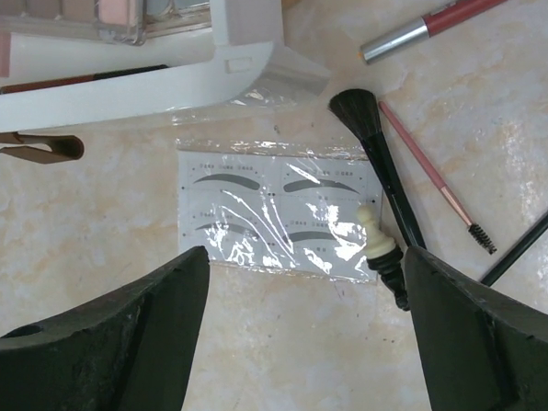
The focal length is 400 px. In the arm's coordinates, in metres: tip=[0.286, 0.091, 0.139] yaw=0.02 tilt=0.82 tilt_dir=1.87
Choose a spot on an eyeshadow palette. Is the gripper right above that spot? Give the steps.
Eyeshadow palette: at (69, 6)
Spot straight below the gripper: (358, 215)
Error right in the image ≈ -0.123 m
Error up in the image ≈ 0.106 m
Image right, in the arm's axes = (cos(yaw), sin(yaw)) = (cos(0.02), sin(0.02)) = (1.000, 0.020)
Image up, in the arm's axes = (-sin(yaw), cos(yaw)) = (-0.020, 1.000)
Move = error right × image right + error up × image up = -0.123 × (1.000, 0.020) + 0.106 × (-0.020, 1.000) = (-0.125, 0.104) m
Goal = tip + move = (0.286, 0.091) + (-0.125, 0.104) = (0.161, 0.195) m
Distance to move = √((-0.125)² + 0.104²) = 0.163 m
Lined up (within 0.02 m)? 0.163 ≥ 0.02, so no
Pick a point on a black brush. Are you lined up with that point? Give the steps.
Black brush: at (353, 104)
Spot straight below the gripper: (358, 215)
Error right in the image ≈ -0.004 m
Error up in the image ≈ 0.070 m
Image right, in the arm's axes = (cos(yaw), sin(yaw)) = (cos(0.02), sin(0.02)) = (1.000, 0.020)
Image up, in the arm's axes = (-sin(yaw), cos(yaw)) = (-0.020, 1.000)
Move = error right × image right + error up × image up = -0.004 × (1.000, 0.020) + 0.070 × (-0.020, 1.000) = (-0.005, 0.070) m
Goal = tip + move = (0.286, 0.091) + (-0.005, 0.070) = (0.281, 0.161) m
Distance to move = √((-0.005)² + 0.070²) = 0.070 m
Lined up (within 0.02 m)? 0.070 ≥ 0.02, so no
